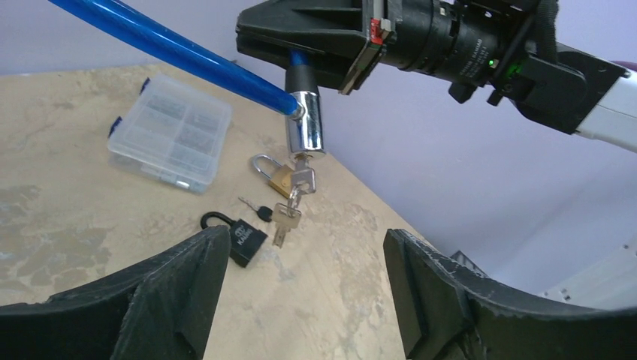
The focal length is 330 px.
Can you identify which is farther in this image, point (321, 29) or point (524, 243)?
point (524, 243)

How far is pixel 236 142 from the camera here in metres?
0.601

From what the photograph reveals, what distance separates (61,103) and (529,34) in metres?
0.558

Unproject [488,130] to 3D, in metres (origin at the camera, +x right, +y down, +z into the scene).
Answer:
(0.332, -0.102, 0.645)

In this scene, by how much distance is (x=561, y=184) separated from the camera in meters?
0.623

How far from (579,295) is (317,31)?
0.438 metres

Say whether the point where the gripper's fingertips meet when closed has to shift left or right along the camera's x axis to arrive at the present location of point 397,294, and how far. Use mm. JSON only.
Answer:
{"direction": "right", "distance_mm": 37}

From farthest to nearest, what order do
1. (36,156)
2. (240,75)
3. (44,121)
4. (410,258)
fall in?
(44,121), (36,156), (240,75), (410,258)

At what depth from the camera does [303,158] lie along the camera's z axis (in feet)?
0.666

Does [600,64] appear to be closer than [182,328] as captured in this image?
No

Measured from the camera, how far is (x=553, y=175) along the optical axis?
622 millimetres

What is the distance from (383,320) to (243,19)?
46.2cm

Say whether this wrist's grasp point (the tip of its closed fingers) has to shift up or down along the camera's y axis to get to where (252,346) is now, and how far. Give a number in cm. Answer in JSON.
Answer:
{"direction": "down", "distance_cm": 16.4}

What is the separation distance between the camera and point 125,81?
54.5 centimetres

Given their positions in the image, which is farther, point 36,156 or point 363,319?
point 363,319

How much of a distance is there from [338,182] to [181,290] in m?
0.605

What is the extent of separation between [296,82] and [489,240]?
26.82 inches

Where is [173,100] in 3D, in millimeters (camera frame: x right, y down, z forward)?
(-240, -131, 520)

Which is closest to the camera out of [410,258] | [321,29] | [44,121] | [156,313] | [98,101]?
[156,313]

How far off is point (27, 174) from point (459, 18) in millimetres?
464

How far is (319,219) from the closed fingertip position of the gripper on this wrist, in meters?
0.437

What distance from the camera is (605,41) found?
51.9 centimetres

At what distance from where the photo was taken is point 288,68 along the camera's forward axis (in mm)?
219

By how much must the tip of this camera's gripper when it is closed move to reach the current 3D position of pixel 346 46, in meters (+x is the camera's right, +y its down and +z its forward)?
(0.023, -0.114, 0.067)

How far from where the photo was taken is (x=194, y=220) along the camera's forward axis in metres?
0.437

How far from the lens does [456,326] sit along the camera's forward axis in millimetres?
73

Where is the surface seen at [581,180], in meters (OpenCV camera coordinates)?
(0.489, -0.002, 0.607)
